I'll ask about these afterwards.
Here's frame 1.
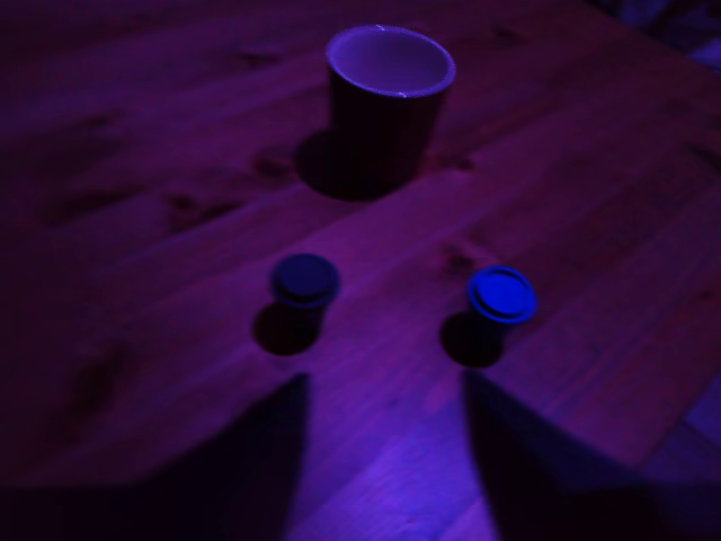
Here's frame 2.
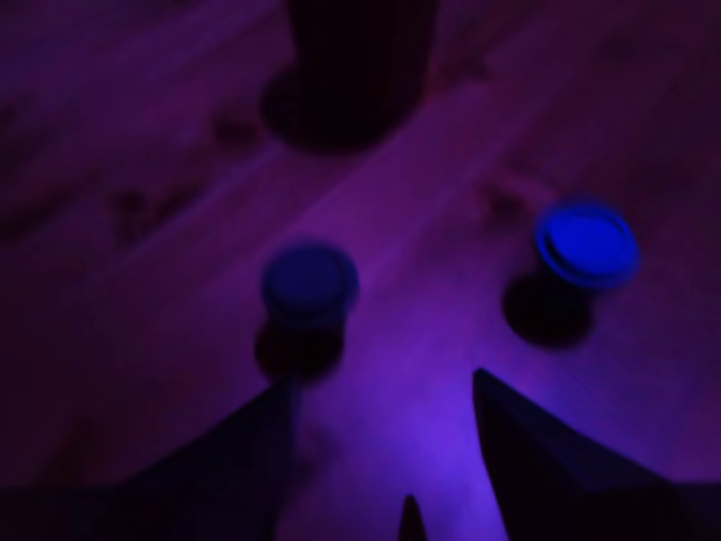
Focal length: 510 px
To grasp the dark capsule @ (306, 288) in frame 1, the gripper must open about 35 millimeters.
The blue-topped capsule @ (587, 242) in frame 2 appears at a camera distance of 193 millimeters.
